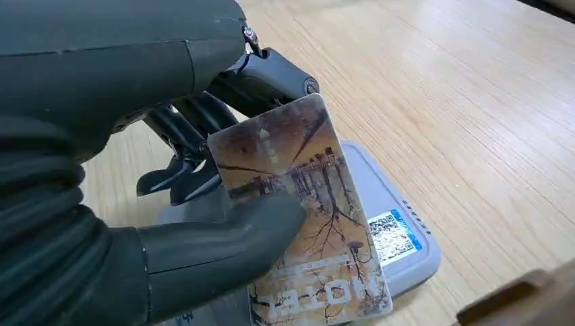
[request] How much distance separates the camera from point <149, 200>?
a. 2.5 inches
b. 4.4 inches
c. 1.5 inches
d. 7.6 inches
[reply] d
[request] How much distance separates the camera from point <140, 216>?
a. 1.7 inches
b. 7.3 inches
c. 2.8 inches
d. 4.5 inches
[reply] b
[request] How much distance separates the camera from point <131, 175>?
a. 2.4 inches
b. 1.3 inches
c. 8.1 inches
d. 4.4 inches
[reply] c
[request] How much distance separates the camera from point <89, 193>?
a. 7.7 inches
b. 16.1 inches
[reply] a
